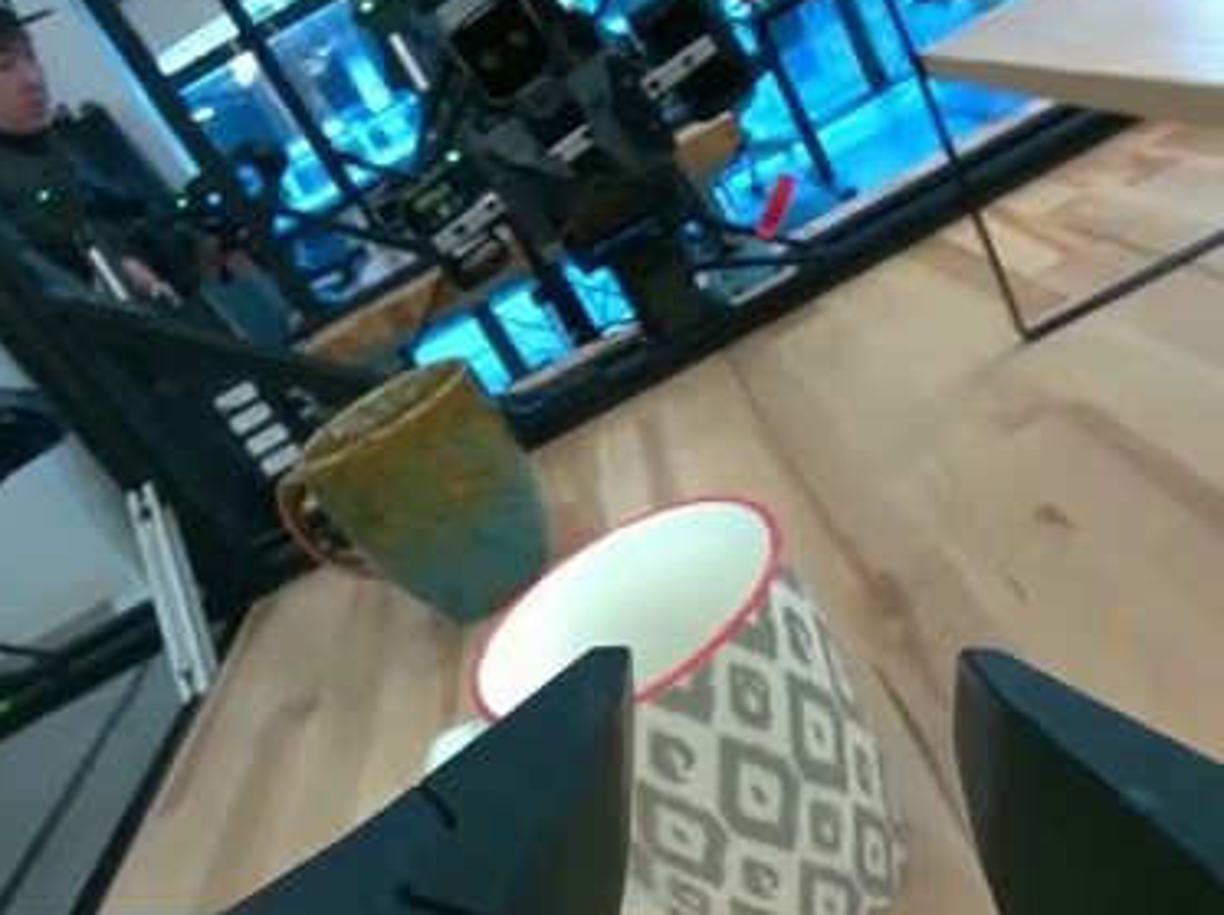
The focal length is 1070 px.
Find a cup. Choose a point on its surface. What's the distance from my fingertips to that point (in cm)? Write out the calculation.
Where the fingertips would meet: pixel (824, 696), depth ~ 10.9 cm
Cup: pixel (766, 828), depth ~ 25.1 cm
Ahead = object depth - fingertip depth = 25.1 - 10.9 = 14.2 cm
Right of the fingertips ~ 0.0 cm
Down from the fingertips ~ 5.5 cm
Total distance = sqrt(ahead**2 + right**2 + down**2) = sqrt(14.2**2 + 0.0**2 + 5.5**2) = 15.2 cm
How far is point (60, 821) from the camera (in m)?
0.617
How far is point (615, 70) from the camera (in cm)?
51.2
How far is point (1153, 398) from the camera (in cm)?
43.2
